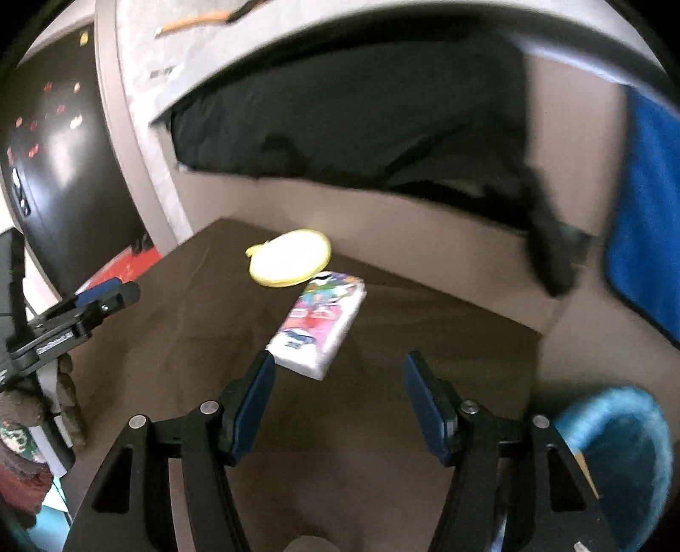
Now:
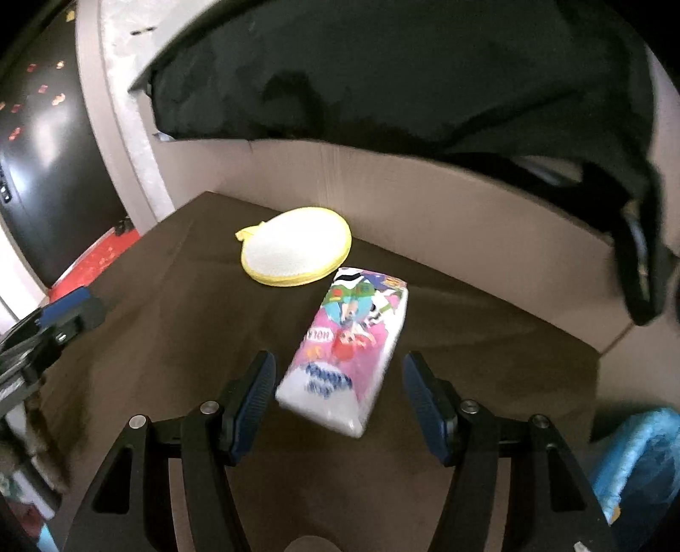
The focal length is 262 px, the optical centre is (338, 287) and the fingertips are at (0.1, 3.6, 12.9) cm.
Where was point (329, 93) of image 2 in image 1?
[306, 149]
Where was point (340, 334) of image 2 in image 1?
[310, 313]
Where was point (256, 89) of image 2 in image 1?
[257, 142]
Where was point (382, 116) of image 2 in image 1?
[341, 163]
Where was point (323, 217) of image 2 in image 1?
[311, 237]
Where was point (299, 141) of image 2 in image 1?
[291, 179]
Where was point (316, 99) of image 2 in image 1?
[298, 153]
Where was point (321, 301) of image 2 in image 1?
[300, 294]
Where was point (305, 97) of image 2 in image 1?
[291, 151]
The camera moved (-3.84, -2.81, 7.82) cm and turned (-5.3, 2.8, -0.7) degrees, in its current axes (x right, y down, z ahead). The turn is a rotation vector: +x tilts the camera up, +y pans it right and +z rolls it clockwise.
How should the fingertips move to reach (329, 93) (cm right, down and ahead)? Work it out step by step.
Same point in image 1: (306, 149)
Lens distortion: too large to triangulate
Depth ≈ 15.4 cm
Right of the camera ≈ -0.7 cm
Down from the camera ≈ -14.4 cm
Offset = (right, down, depth) - fingertips = (-0.7, -14.4, 15.4) - (0.1, 3.6, 12.9) = (-0.8, -18.0, 2.5) cm
Between the fingers? no
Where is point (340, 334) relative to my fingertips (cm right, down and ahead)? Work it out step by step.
Same point in image 1: (310, 313)
Lens distortion: small
With the camera's turn undone = (310, 313) rotated by (5.3, -2.8, 0.7) degrees = (297, 288)
Shift in y = 288 - 334 = -46 px
Pixels from centre = 288 - 287 = 1 px
Depth = (focal length * move down - pixels from centre * move ahead) / shift = (262 * (-2.81) - 1 * 7.82) / (-46) = (-736.22 - 7.82) / (-46) = -744.04 / (-46) = 16.2 cm
Right of the camera = (x - centre x) * depth / focal length = (340 - 338) * 16.2 / 262 = 0.1 cm
Down from the camera = (y - centre y) * depth / focal length = (334 - 287) * 16.2 / 262 = 2.9 cm
Offset = (right, down, depth) - fingertips = (0.1, 2.9, 16.2) - (0.1, 3.6, 12.9) = (0.0, -0.7, 3.3) cm
Between the fingers? no
